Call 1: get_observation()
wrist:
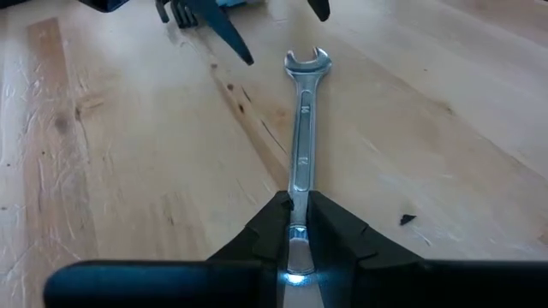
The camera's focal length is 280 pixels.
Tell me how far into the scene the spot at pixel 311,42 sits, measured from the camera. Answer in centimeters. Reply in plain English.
It's 15.0 centimetres away.
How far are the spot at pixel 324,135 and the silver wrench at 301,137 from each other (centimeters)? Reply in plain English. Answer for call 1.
It comes to 1.0 centimetres.
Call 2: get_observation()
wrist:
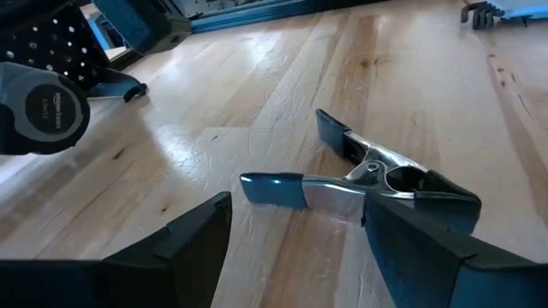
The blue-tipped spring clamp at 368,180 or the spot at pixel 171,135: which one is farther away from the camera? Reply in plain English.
The spot at pixel 171,135 is deeper.
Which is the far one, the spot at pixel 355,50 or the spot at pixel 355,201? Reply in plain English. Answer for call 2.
That would be the spot at pixel 355,50.
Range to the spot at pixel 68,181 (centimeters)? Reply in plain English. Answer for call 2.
The spot at pixel 68,181 sits about 22.8 centimetres away.
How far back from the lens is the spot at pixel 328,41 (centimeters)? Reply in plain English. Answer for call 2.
33.6 centimetres.
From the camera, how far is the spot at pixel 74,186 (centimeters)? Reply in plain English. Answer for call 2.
That's 21.7 centimetres.
